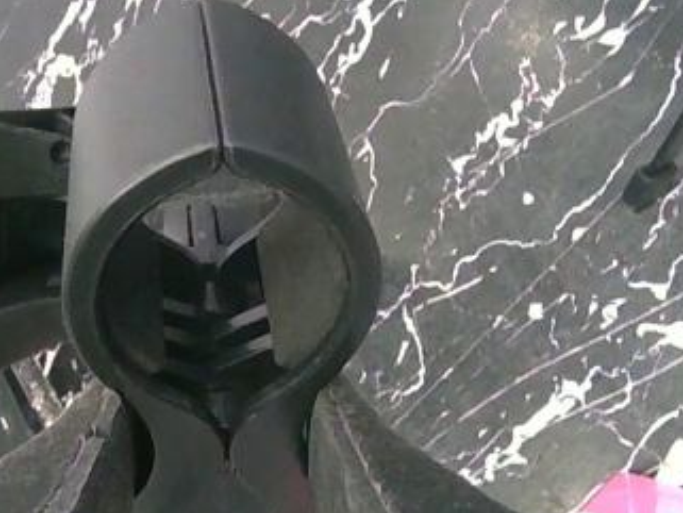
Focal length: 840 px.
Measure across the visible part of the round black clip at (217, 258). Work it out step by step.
Real span ≈ 8.4 cm
Endpoints: (182, 5), (249, 481)
Span in pixels = sqrt((249 - 182)^2 + (481 - 5)^2) = 481 px
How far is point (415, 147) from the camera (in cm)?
39.8
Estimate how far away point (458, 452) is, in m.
0.37
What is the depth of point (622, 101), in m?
0.34
